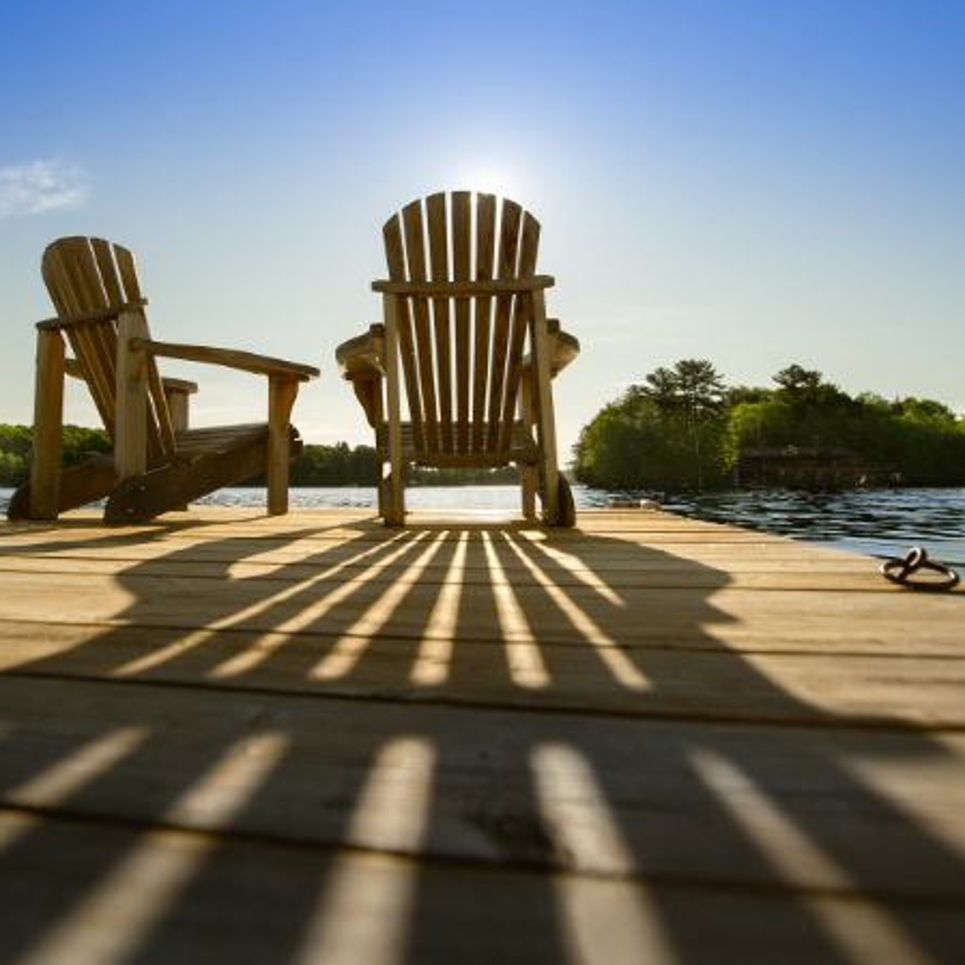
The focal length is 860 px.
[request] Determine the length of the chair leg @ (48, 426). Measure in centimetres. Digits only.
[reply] 57.5
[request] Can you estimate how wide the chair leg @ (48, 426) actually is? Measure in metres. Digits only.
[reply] 0.085
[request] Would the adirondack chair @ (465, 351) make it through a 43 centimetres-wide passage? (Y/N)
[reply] N
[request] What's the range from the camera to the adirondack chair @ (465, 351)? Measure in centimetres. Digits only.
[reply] 243.8
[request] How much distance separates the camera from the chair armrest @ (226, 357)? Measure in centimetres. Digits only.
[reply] 251.2
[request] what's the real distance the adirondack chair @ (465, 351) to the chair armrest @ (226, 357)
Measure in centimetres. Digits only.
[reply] 69.4
